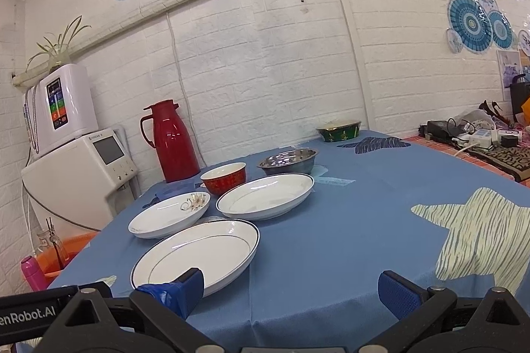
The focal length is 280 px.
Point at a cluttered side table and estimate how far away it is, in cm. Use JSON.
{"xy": [492, 143], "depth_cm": 79.4}
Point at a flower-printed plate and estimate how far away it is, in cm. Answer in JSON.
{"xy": [169, 214], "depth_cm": 56.3}
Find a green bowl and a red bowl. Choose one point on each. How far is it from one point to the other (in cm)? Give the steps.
Green bowl: pixel (339, 130), depth ≈ 90.5 cm
Red bowl: pixel (224, 178), depth ≈ 57.3 cm
Difference across the image ≈ 35.5 cm
Depth difference = 90.5 − 57.3 = 33.2 cm
Straight-line distance = √(difference across the image² + depth difference²) = √(35.5² + 33.2²) = 48.6 cm
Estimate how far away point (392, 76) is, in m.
1.013
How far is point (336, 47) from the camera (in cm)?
95.3
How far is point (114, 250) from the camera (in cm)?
46.3
